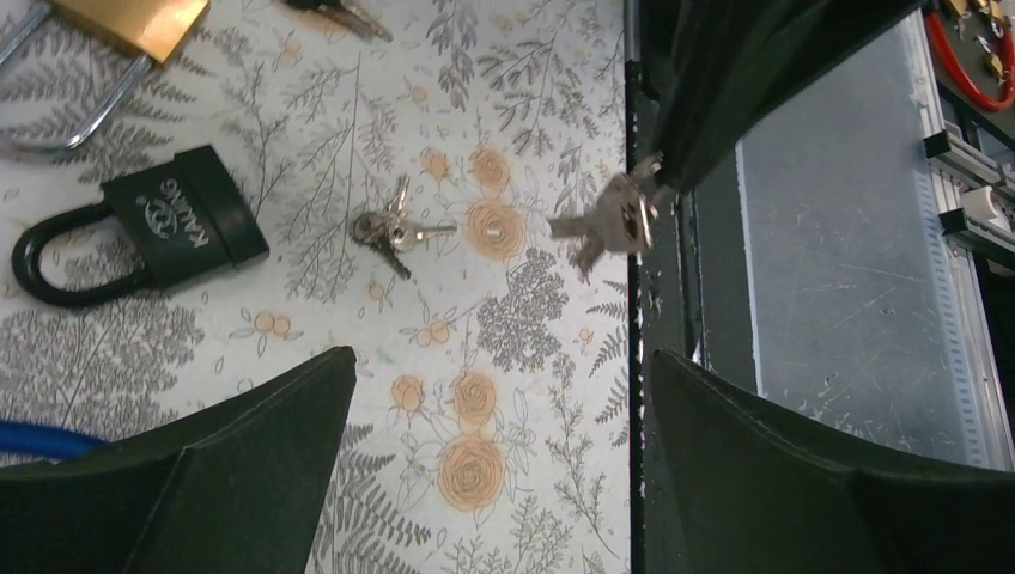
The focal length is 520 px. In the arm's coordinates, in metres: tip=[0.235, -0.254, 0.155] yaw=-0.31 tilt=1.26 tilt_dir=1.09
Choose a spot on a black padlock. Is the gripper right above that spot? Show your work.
Black padlock: pixel (177, 206)
Where the gripper would land: (380, 409)
Error right in the picture ≈ -0.103 m
Error up in the picture ≈ 0.076 m
Picture right, in the arm's axes = (cos(yaw), sin(yaw)) = (cos(-0.31), sin(-0.31)) = (0.952, -0.305)
Picture up, in the arm's axes = (-sin(yaw), cos(yaw)) = (0.305, 0.952)
Move = error right · picture right + error up · picture up = -0.103 · (0.952, -0.305) + 0.076 · (0.305, 0.952) = (-0.075, 0.104) m
Goal = tip + move = (0.235, -0.254) + (-0.075, 0.104) = (0.160, -0.150) m
Length of the move = √((-0.075)² + 0.104²) = 0.128 m
Lined up (within 0.02 m)? 0.128 ≥ 0.02, so no
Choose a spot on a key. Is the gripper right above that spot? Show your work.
Key: pixel (368, 29)
Where the gripper would land: (380, 409)
Error right in the picture ≈ -0.031 m
Error up in the picture ≈ 0.226 m
Picture right, in the arm's axes = (cos(yaw), sin(yaw)) = (cos(-0.31), sin(-0.31)) = (0.952, -0.305)
Picture up, in the arm's axes = (-sin(yaw), cos(yaw)) = (0.305, 0.952)
Move = error right · picture right + error up · picture up = -0.031 · (0.952, -0.305) + 0.226 · (0.305, 0.952) = (0.039, 0.225) m
Goal = tip + move = (0.235, -0.254) + (0.039, 0.225) = (0.274, -0.029) m
Length of the move = √(0.039² + 0.225²) = 0.228 m
Lined up (within 0.02 m)? 0.228 ≥ 0.02, so no
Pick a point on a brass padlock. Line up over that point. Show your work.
Brass padlock: pixel (146, 26)
Where the gripper would land: (380, 409)
Error right in the picture ≈ -0.134 m
Error up in the picture ≈ 0.168 m
Picture right, in the arm's axes = (cos(yaw), sin(yaw)) = (cos(-0.31), sin(-0.31)) = (0.952, -0.305)
Picture up, in the arm's axes = (-sin(yaw), cos(yaw)) = (0.305, 0.952)
Move = error right · picture right + error up · picture up = -0.134 · (0.952, -0.305) + 0.168 · (0.305, 0.952) = (-0.076, 0.201) m
Goal = tip + move = (0.235, -0.254) + (-0.076, 0.201) = (0.159, -0.053) m
Length of the move = √((-0.076)² + 0.201²) = 0.215 m
Lined up before moving (within 0.02 m)? 0.215 ≥ 0.02, so no
